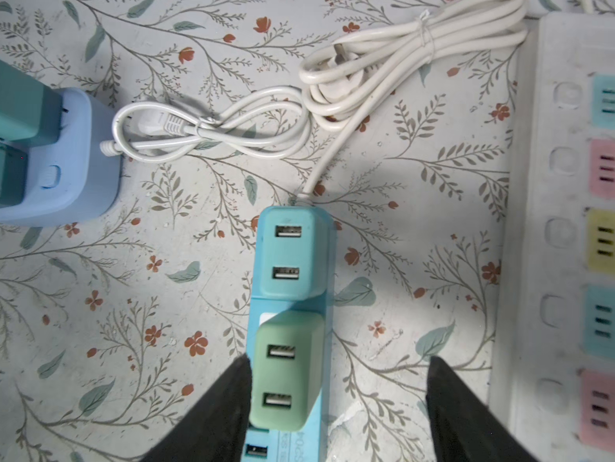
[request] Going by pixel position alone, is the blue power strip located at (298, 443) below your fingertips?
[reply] yes
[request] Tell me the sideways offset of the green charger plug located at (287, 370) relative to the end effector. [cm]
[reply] left: 2.1 centimetres
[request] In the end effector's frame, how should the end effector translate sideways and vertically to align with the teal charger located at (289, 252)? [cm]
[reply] left: 2.2 centimetres and up: 2.0 centimetres
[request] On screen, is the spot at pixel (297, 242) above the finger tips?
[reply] yes
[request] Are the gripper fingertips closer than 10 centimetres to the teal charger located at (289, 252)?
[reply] yes
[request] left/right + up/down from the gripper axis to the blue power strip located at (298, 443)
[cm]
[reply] left: 2.2 centimetres and down: 8.5 centimetres
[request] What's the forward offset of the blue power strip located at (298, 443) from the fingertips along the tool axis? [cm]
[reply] 1.8 centimetres
